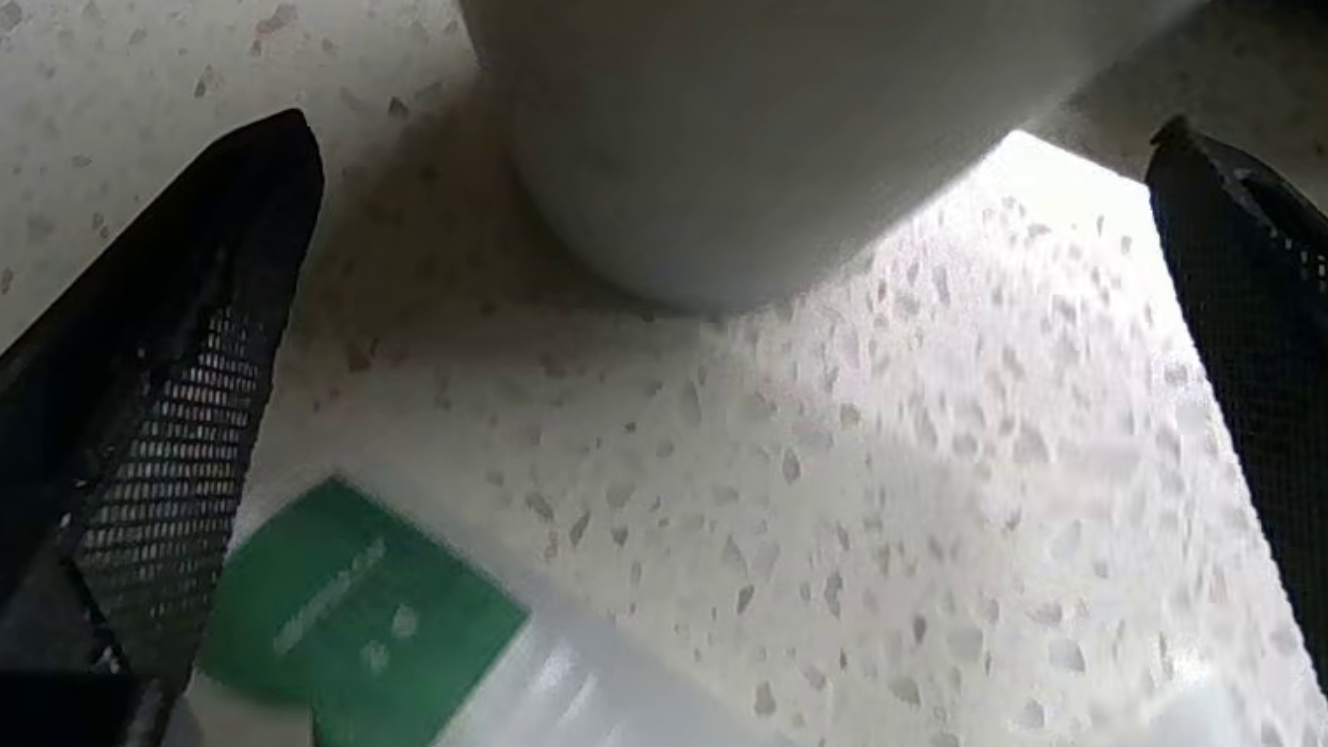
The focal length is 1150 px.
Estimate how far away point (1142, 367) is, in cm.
16.8
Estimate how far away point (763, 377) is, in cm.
16.4
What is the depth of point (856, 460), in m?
0.16
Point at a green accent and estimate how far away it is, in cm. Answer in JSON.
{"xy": [358, 628], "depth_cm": 11.4}
